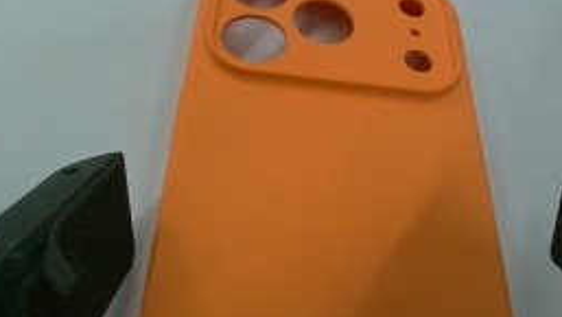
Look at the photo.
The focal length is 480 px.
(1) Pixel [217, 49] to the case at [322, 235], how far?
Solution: around 5 centimeters
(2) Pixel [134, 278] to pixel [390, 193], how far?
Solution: around 6 centimeters
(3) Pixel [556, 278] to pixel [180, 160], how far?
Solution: around 9 centimeters
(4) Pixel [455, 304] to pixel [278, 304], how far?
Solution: around 4 centimeters
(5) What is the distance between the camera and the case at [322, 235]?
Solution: around 10 centimeters
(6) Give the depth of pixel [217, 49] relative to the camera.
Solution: around 12 centimeters
